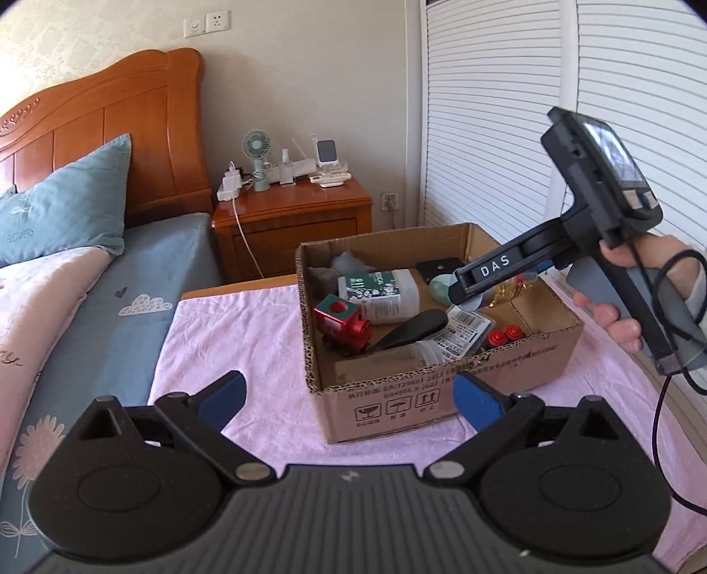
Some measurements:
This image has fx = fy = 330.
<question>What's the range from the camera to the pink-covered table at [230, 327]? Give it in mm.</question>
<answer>Roughly 398 mm.</answer>
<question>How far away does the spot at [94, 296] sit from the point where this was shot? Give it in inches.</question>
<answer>Roughly 24.4 in.</answer>
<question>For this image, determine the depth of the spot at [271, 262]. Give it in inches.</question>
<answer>Roughly 38.6 in.</answer>
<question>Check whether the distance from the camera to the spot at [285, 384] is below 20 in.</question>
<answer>Yep.</answer>
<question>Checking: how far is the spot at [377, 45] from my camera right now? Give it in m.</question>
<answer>Roughly 1.004 m.</answer>
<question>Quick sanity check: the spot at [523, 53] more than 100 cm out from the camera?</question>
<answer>Nope.</answer>
